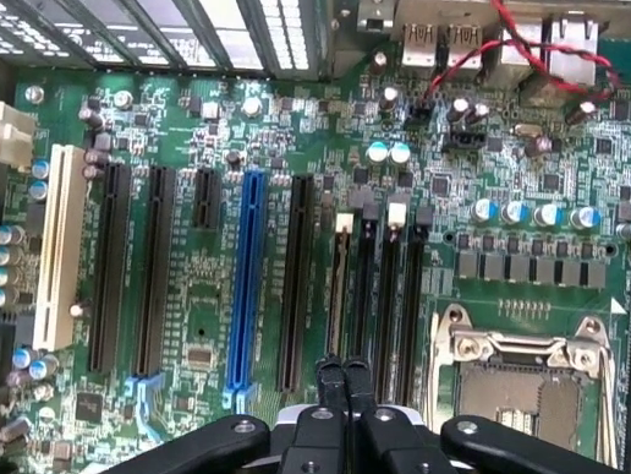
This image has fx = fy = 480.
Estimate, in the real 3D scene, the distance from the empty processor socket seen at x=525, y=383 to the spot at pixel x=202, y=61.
189 mm
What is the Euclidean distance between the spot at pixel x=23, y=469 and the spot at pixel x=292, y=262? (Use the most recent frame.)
151 mm
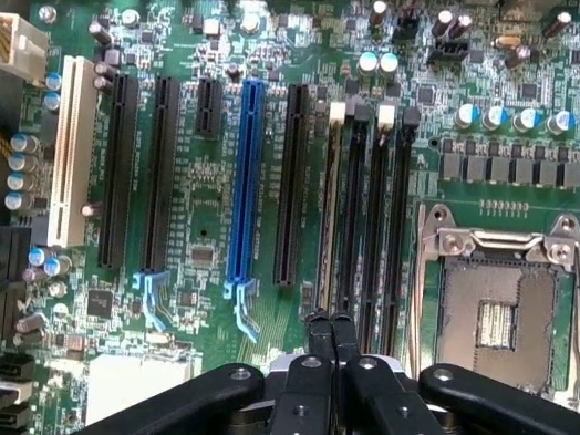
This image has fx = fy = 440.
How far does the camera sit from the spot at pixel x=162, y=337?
203 mm
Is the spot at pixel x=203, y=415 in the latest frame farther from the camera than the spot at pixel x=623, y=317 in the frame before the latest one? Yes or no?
No
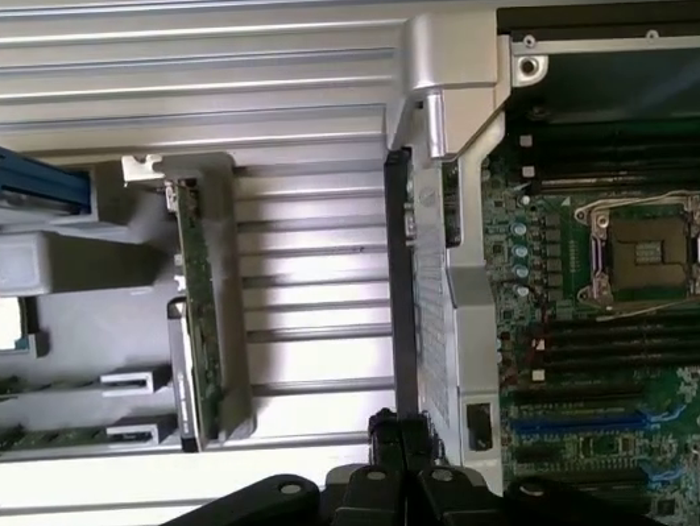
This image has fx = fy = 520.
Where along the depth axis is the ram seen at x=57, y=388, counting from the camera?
360 mm
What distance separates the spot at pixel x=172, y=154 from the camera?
376 mm
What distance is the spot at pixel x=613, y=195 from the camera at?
356 mm
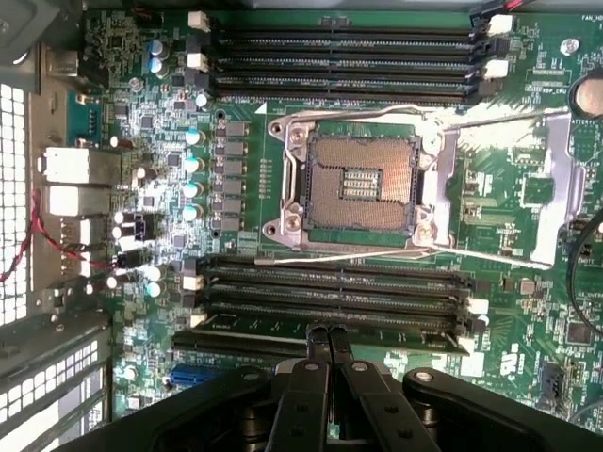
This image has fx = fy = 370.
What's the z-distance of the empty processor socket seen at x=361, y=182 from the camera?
198 mm
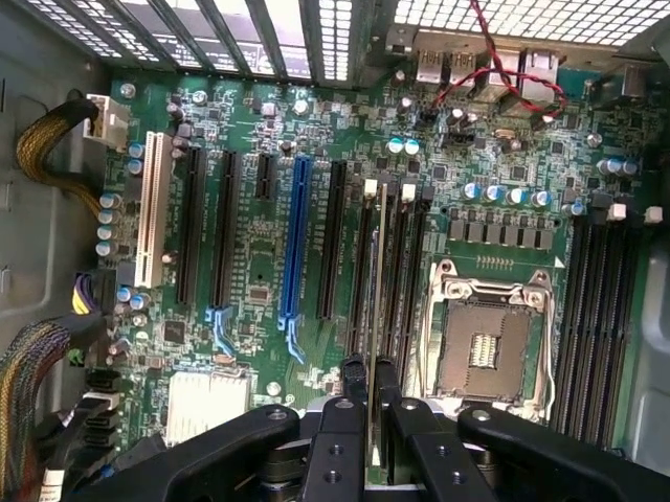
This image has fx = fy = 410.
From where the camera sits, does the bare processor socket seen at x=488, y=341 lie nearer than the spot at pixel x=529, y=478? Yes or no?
No
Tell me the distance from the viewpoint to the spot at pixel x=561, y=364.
236 mm
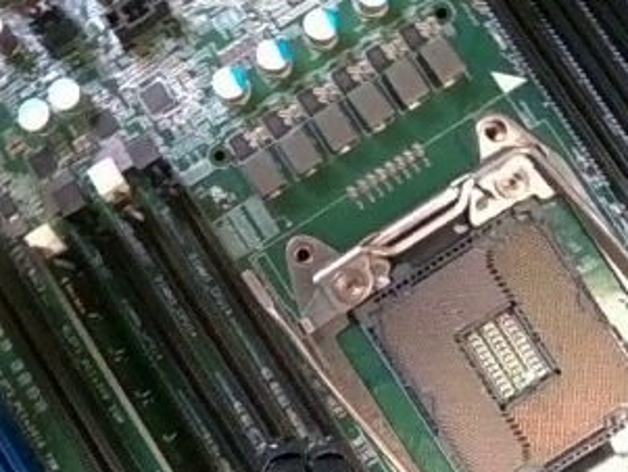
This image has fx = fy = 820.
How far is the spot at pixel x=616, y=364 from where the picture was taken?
202 mm
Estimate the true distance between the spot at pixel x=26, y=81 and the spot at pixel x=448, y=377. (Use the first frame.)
227 mm
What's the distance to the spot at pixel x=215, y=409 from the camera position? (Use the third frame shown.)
328 mm
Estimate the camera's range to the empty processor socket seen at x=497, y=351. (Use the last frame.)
203 mm
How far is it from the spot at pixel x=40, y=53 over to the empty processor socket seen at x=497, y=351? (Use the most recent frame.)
137 mm
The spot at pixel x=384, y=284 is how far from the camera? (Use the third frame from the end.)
200 mm
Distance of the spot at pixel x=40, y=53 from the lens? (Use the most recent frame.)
207 mm
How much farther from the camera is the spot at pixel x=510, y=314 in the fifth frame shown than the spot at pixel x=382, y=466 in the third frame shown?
122 mm
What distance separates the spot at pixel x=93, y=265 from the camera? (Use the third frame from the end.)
206 mm
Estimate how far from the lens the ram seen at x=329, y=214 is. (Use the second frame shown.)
196 mm
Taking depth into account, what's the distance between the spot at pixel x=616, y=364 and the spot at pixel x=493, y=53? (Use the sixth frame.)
81 mm
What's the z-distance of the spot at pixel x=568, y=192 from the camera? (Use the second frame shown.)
190 mm
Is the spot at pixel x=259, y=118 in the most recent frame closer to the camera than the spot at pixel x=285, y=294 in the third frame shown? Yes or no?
Yes
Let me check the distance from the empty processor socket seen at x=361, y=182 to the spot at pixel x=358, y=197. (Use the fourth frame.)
8 mm
